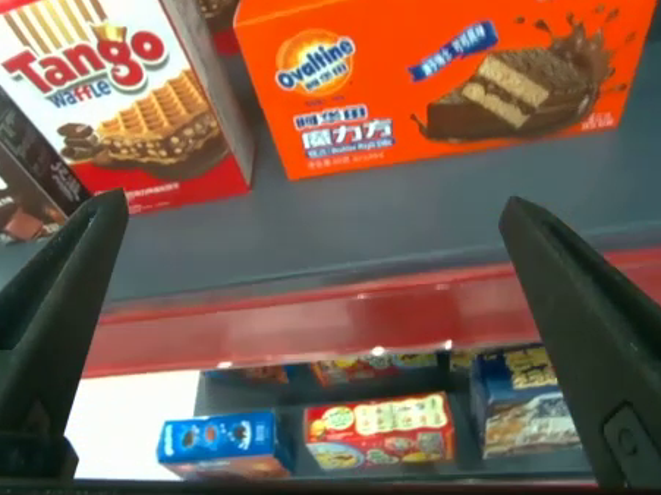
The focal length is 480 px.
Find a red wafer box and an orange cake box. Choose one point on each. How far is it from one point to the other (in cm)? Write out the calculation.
Red wafer box: at (123, 92), depth ≈ 23.2 cm
Orange cake box: at (452, 65), depth ≈ 21.7 cm
Difference in the image plane ≈ 15.5 cm
Depth difference = 23.2 − 21.7 = 1.5 cm
Straight-line distance = √(difference in the image plane² + depth difference²) = √(15.5² + 1.5²) = 15.6 cm
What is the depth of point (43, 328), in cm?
8.4
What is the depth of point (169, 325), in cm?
25.3
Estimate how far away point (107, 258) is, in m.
0.12
